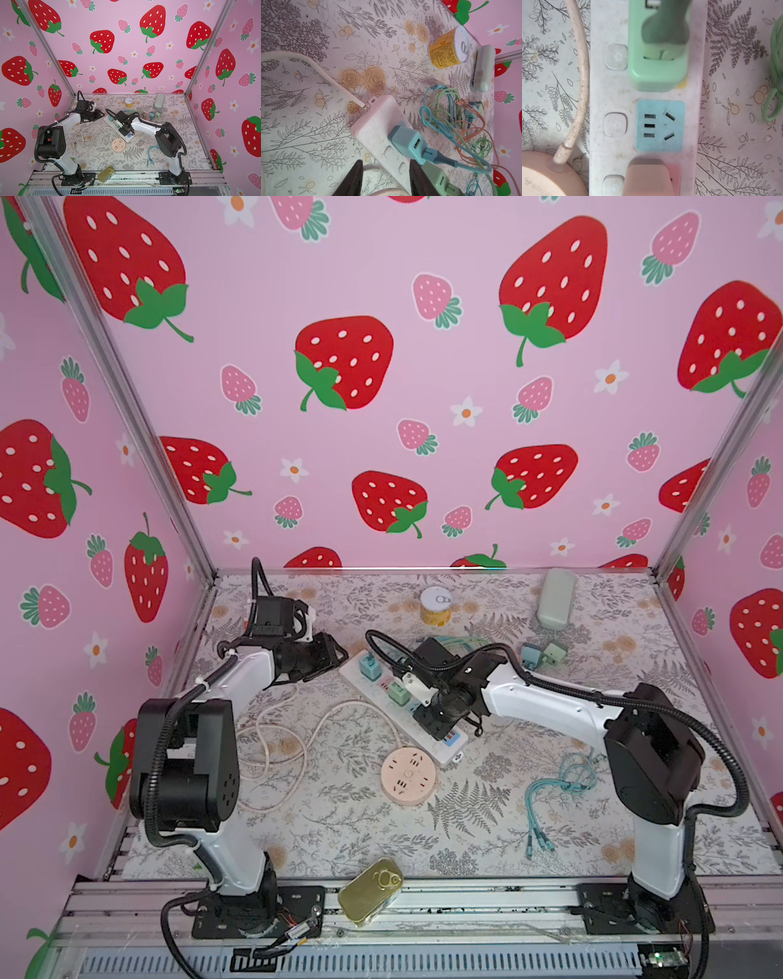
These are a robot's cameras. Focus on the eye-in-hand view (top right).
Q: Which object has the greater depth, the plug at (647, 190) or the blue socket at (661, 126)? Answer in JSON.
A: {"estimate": "blue socket"}
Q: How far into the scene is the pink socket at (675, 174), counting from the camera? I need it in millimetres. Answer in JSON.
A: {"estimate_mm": 122}
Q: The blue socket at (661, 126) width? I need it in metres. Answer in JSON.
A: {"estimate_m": 0.034}
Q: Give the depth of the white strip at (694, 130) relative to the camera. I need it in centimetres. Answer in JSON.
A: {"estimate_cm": 12.0}
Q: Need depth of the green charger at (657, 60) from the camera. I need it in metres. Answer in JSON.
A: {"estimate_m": 0.067}
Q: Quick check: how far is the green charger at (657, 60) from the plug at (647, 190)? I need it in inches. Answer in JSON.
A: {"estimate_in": 2.1}
